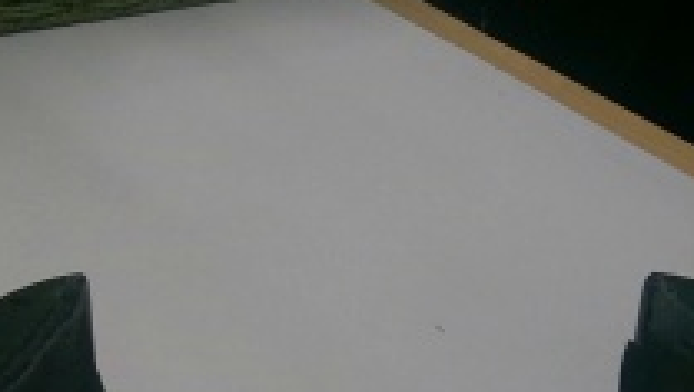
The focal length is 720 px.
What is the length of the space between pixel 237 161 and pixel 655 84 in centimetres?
150.5

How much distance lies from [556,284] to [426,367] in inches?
3.35

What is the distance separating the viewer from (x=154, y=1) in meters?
0.41

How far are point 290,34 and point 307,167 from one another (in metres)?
0.14

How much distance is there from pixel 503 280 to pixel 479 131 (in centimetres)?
12.5

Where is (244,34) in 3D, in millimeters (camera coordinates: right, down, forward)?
(-60, -91, 422)

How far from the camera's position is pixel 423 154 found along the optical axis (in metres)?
0.36

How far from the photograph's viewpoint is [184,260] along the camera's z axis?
253 mm

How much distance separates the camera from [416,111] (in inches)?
15.68

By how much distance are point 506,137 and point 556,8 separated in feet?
4.93

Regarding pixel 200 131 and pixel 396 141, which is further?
pixel 396 141

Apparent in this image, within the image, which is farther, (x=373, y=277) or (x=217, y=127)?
(x=217, y=127)

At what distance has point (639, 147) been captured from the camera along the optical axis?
0.43m

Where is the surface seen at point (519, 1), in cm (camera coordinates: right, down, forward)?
(41.7, -46.9, 185.1)

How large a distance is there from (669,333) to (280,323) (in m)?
0.17

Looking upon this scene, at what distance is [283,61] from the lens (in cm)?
40.5

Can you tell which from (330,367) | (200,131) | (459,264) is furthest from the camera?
(200,131)

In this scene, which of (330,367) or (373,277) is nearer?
(330,367)

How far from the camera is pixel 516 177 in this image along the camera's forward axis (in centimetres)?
36.3

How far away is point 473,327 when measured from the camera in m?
0.26

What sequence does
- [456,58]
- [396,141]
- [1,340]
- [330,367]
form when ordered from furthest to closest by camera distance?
[456,58] → [396,141] → [330,367] → [1,340]

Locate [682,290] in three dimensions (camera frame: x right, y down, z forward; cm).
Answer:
(4.0, 1.1, 8.8)

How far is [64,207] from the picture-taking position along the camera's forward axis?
0.851ft
